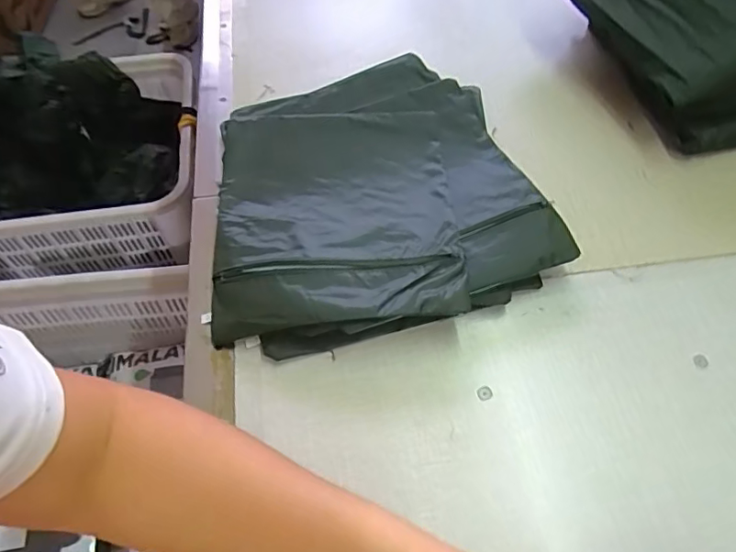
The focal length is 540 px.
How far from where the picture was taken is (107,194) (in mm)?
1514

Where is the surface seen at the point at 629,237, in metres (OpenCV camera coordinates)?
(0.303, -0.045, 0.622)

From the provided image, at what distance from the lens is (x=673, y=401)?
0.514 meters

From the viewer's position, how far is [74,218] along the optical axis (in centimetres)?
116.9

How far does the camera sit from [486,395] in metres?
0.510

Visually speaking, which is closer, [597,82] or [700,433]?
[700,433]

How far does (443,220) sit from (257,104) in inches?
12.41

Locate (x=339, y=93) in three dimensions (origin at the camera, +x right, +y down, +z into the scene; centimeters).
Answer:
(-3.9, -24.4, 71.8)

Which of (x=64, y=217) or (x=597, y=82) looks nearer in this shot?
(x=597, y=82)

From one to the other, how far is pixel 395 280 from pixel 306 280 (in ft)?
0.293

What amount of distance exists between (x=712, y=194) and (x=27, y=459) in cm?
72.4

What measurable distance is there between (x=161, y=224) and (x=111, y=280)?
21.8 cm

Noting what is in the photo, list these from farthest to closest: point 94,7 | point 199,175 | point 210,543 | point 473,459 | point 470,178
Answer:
point 94,7, point 199,175, point 470,178, point 473,459, point 210,543

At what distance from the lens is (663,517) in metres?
0.454

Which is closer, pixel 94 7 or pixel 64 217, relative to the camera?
pixel 64 217

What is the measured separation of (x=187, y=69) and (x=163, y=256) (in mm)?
520

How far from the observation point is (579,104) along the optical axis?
727mm

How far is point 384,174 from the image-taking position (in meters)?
0.652

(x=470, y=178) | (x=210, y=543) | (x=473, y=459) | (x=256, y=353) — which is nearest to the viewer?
(x=210, y=543)

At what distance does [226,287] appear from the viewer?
55.4cm

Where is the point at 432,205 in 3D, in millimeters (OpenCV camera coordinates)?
(74, -80, 611)

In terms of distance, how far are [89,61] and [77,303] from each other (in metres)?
0.720

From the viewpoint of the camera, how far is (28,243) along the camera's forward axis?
1.224 metres
